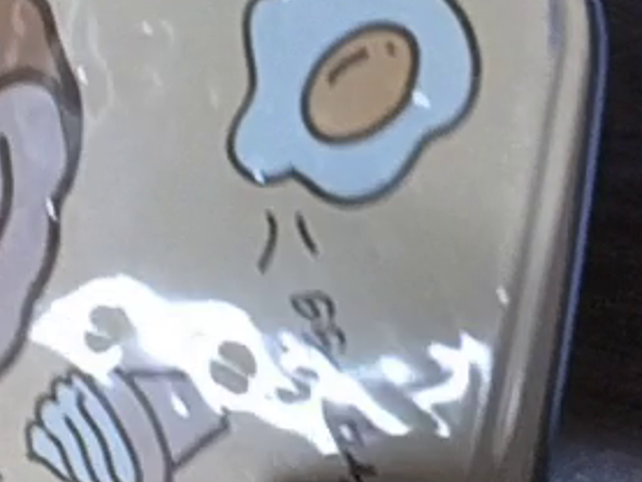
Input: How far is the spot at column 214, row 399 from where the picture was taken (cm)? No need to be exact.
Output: 10 centimeters.
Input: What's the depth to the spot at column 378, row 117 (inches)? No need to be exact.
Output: 3 inches.
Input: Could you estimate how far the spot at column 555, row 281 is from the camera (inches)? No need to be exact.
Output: 3 inches.
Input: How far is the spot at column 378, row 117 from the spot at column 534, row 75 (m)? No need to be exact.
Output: 0.02 meters.
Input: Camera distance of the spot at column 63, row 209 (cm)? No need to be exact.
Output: 11 centimeters.
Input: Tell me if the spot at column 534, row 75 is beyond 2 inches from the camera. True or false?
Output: True.
